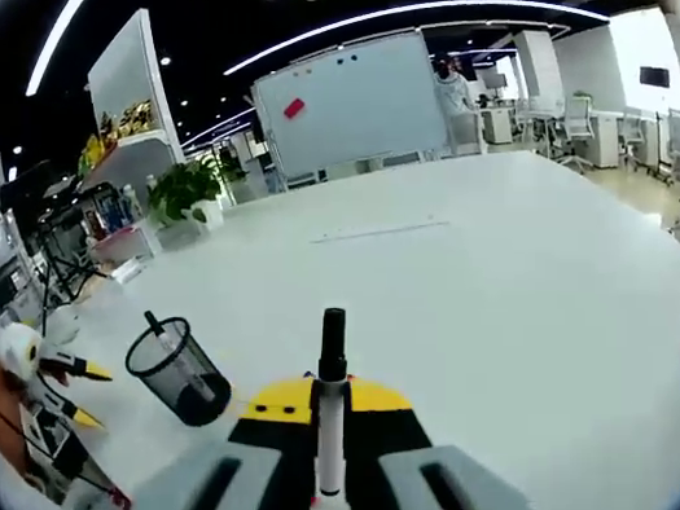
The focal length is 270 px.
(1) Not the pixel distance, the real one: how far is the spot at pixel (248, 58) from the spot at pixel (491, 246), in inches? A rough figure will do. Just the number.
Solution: 182
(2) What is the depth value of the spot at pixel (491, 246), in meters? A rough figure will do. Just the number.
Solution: 0.38
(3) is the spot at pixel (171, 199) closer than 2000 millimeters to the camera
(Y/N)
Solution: Y
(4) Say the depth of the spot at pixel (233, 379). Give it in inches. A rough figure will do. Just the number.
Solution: 11
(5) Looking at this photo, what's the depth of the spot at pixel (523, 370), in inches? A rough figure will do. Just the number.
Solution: 8
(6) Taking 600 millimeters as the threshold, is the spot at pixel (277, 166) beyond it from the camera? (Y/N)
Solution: Y
